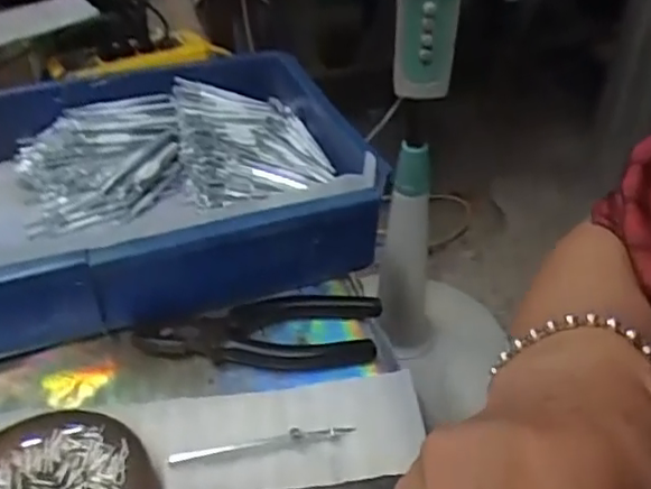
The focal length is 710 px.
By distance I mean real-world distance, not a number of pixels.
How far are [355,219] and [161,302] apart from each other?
14.5 cm

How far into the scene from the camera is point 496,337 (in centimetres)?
115.8

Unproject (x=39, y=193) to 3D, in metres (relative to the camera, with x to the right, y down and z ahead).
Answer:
(-0.250, -0.045, 0.617)

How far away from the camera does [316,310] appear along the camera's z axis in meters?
0.498

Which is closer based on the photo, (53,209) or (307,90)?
(53,209)

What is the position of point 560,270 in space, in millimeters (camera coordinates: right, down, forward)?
(117, 13, 352)

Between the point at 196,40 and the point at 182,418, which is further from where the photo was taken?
the point at 196,40

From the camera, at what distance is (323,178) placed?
1.856 feet

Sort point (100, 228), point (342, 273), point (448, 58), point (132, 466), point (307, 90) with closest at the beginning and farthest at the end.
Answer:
point (132, 466), point (342, 273), point (100, 228), point (307, 90), point (448, 58)

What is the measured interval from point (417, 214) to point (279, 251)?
1.852ft

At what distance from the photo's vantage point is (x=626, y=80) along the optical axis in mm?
1069

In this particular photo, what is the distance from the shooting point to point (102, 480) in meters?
0.393

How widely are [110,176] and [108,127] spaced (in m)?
0.065

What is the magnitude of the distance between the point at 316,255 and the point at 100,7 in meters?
0.527

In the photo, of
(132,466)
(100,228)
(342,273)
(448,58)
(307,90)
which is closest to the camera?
(132,466)

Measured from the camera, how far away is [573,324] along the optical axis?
25.4 cm

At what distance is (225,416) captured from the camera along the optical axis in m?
0.434

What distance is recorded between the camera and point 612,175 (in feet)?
3.971

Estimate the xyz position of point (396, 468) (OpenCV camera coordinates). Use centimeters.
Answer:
(4.0, 12.7, 40.2)

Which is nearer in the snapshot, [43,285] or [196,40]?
[43,285]

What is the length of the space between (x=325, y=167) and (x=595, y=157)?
0.893 meters

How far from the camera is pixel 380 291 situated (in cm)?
109.7

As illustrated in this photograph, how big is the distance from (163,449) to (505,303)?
1.039 meters
